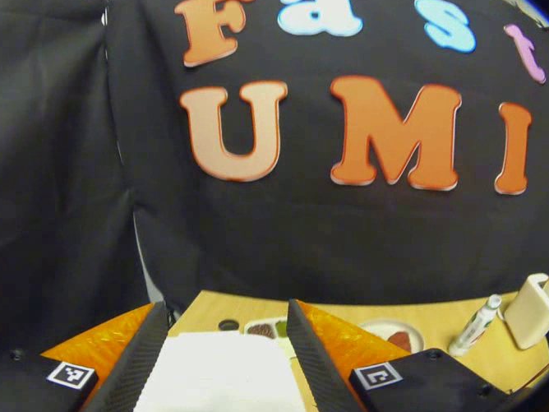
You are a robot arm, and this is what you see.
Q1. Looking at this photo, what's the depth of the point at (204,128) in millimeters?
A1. 760

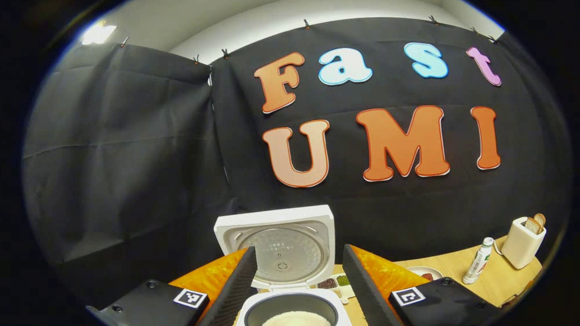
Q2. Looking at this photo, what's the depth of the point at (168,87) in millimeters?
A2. 767

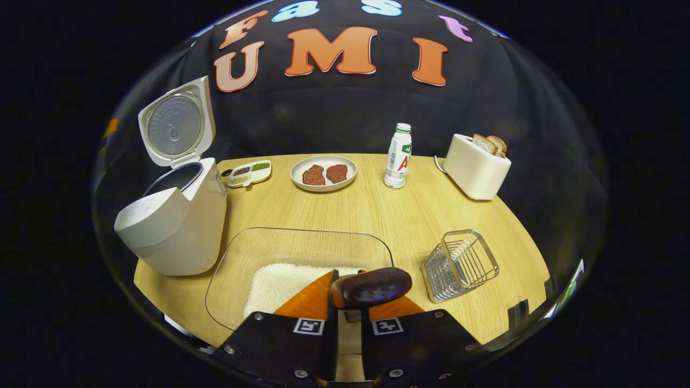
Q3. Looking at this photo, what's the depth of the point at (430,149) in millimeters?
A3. 725

